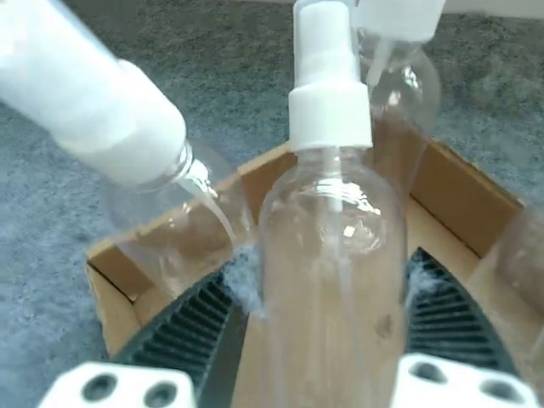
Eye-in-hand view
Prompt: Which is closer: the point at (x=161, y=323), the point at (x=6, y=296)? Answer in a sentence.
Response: Of the point at (x=6, y=296) and the point at (x=161, y=323), the one nearer the lens is the point at (x=161, y=323).

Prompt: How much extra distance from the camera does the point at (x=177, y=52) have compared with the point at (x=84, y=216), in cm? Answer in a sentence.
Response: Relative to the camera, the point at (x=177, y=52) is deeper than the point at (x=84, y=216) by 9 cm.

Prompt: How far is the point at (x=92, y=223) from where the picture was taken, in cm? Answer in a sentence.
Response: The scene depth at the point at (x=92, y=223) is 22 cm.

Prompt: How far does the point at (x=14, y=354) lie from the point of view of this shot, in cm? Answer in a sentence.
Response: From the viewpoint of this photo, the point at (x=14, y=354) is 18 cm away.

